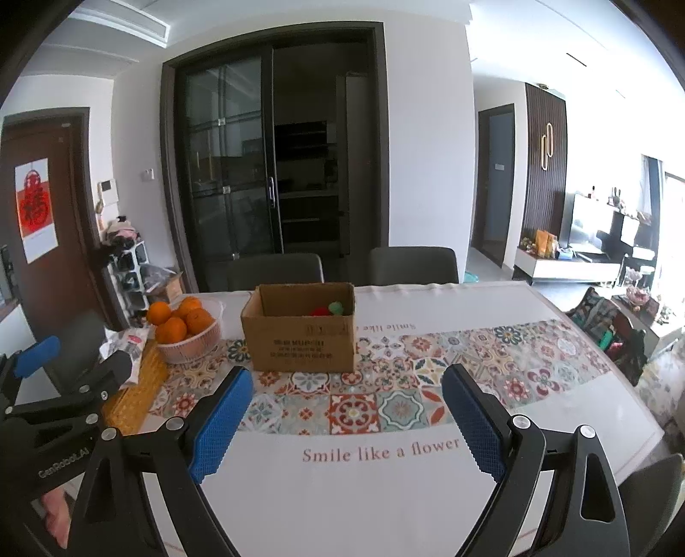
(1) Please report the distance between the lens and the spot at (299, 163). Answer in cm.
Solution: ~323 centimetres
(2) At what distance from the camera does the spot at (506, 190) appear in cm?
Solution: ~268 centimetres
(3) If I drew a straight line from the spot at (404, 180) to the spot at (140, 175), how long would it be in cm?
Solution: ~193 centimetres
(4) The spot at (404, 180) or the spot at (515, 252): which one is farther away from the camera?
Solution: the spot at (515, 252)
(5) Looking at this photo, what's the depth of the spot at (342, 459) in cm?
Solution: ~38 centimetres
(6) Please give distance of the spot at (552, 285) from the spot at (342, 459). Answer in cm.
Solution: ~314 centimetres
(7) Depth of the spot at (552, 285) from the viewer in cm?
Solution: ~237 centimetres
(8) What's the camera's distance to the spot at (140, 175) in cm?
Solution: ~138 centimetres
